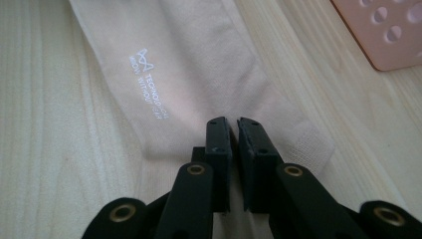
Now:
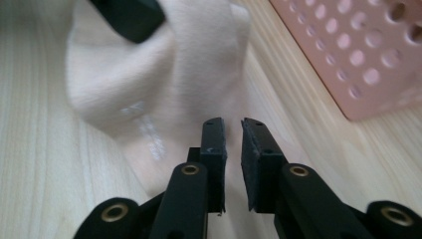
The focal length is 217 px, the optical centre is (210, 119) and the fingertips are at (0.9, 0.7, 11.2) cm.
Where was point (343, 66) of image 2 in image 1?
[381, 7]
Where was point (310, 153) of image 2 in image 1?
[334, 103]
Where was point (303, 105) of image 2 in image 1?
[327, 53]
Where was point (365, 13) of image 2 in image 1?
out of view
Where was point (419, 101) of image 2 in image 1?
out of view
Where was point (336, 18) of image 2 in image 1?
out of view
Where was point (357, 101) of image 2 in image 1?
[392, 47]
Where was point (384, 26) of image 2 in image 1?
out of view
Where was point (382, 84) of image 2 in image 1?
out of view
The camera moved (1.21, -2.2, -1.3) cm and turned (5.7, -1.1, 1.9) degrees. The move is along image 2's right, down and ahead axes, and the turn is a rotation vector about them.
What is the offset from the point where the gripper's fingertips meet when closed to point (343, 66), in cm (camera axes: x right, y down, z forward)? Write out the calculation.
Same point in image 1: (381, 7)
Lens distortion: small
Without the rotation = (381, 7) rotated by (-5.7, 1.1, -1.9) degrees = (376, 26)
Disparity in y = 26 - 66 = -40 px
Pixels from centre = 26 - 119 = -93 px
Depth = (focal length * move down - pixels from centre * move ahead) / disparity = (217 * (-2.2) - (-93) * (-1.3)) / (-40) = (-477.4 - 120.9) / (-40) = -598.3 / (-40) = 15.0 cm
Right of the camera = (x - centre x) * depth / focal length = (343 - 210) * 15.0 / 217 = 9.2 cm
Down from the camera = (y - centre y) * depth / focal length = (66 - 119) * 15.0 / 217 = -3.7 cm
Offset = (right, down, depth) - fingertips = (9.2, -3.7, 15.0) - (0.9, 0.7, 11.2) = (8.3, -4.4, 3.8) cm
Between the fingers? no
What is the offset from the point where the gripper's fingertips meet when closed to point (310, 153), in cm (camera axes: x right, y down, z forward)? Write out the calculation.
Same point in image 1: (334, 103)
Lens distortion: small
Without the rotation = (334, 103) rotated by (-5.7, 1.1, -1.9) degrees = (339, 120)
Disparity in y = 120 - 153 = -33 px
Pixels from centre = 120 - 119 = 1 px
Depth = (focal length * move down - pixels from centre * move ahead) / disparity = (217 * (-2.2) - 1 * (-1.3)) / (-33) = (-477.4 - (-1.3)) / (-33) = -476.1 / (-33) = 14.4 cm
Right of the camera = (x - centre x) * depth / focal length = (310 - 210) * 14.4 / 217 = 6.6 cm
Down from the camera = (y - centre y) * depth / focal length = (153 - 119) * 14.4 / 217 = 2.3 cm
Offset = (right, down, depth) - fingertips = (6.6, 2.3, 14.4) - (0.9, 0.7, 11.2) = (5.7, 1.6, 3.2) cm
Between the fingers? no
